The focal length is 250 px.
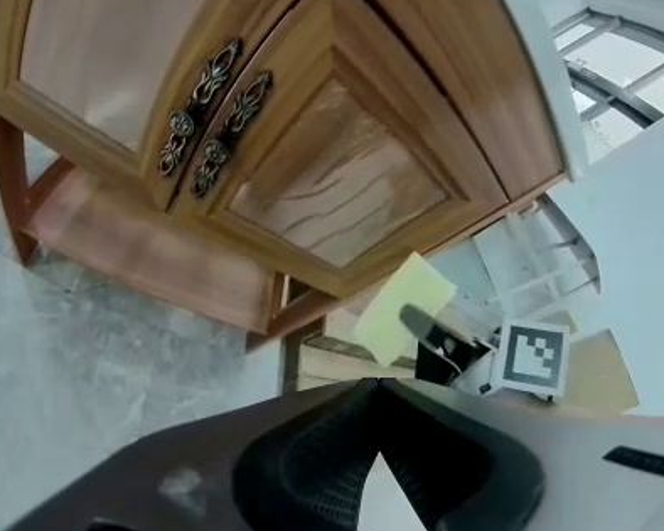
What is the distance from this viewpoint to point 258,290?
604 mm

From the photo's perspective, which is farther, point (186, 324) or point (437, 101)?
point (186, 324)

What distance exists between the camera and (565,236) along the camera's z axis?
144.6 centimetres

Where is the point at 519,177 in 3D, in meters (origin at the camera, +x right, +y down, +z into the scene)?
(0.191, -0.091, 0.210)

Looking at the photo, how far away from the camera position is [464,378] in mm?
206

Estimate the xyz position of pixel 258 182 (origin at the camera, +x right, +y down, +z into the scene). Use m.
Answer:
(-0.074, -0.081, 0.244)

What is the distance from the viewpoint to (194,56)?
14.3 cm

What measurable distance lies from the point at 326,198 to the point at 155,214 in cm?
44.8

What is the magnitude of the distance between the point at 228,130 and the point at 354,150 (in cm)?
10.8

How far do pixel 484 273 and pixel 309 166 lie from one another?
7.077 ft

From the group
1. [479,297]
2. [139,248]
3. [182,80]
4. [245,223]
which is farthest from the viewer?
[479,297]

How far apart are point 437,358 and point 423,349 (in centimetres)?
2.6

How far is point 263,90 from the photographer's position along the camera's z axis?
0.535 ft

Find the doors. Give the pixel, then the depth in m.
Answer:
(198, 110), 0.173 m

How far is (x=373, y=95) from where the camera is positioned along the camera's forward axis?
16.8 centimetres

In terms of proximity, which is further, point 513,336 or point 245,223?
point 245,223

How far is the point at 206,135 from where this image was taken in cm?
19.2

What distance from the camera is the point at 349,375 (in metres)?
0.708
